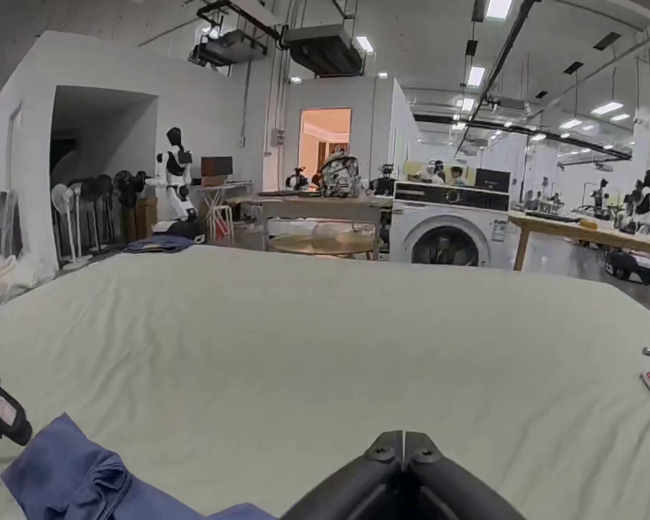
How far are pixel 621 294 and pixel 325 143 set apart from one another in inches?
274.32

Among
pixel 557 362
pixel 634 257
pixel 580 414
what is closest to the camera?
pixel 580 414

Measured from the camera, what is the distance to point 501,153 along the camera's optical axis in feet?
22.108

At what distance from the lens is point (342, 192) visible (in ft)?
5.858

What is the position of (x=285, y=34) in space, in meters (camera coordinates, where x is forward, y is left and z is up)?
(4.801, 0.955, 4.062)

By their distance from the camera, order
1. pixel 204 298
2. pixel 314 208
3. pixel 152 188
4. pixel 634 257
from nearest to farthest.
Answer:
pixel 204 298 < pixel 314 208 < pixel 634 257 < pixel 152 188

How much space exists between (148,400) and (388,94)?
6.677 meters

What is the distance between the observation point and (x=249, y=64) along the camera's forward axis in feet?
18.976

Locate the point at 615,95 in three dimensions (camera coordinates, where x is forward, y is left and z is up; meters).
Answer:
(4.570, -6.520, 4.418)

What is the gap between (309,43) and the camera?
4749 mm

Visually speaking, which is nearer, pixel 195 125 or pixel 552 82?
pixel 195 125

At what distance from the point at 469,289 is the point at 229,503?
29.91 inches

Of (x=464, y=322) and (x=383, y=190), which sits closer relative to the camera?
(x=464, y=322)

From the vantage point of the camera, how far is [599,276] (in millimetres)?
3099

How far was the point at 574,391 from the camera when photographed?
1.095 ft

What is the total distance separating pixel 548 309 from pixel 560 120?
8729mm

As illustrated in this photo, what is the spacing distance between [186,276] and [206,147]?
5.532m

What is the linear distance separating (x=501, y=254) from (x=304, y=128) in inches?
241.81

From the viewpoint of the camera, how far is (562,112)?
6053 mm

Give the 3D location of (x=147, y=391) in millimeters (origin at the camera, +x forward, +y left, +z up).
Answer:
(401, 276, -180)

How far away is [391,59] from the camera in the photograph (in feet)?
25.105

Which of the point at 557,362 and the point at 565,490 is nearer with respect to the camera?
the point at 565,490

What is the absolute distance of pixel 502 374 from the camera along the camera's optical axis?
1.327 feet
